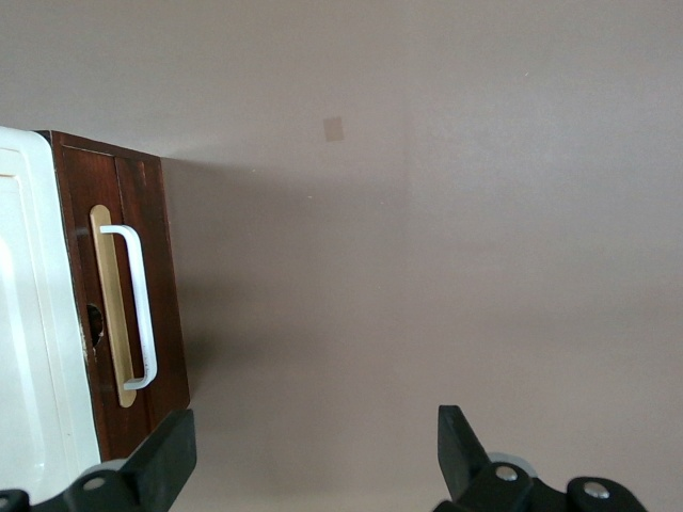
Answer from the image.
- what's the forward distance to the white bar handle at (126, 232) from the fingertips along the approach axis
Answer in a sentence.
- The white bar handle at (126, 232) lies ahead of the gripper tips, along the gripper axis, by 9.9 inches.
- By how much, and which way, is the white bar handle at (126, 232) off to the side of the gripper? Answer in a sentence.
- Measured sideways from the fingers, the position of the white bar handle at (126, 232) is 7.9 inches to the left.
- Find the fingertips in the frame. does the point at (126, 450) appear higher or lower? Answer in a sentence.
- The point at (126, 450) is lower in the frame.
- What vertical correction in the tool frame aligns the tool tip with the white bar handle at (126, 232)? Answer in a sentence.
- In the wrist view, the vertical jog that puts the tool tip in line with the white bar handle at (126, 232) is 1.6 inches up.
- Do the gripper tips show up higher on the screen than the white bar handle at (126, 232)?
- No.
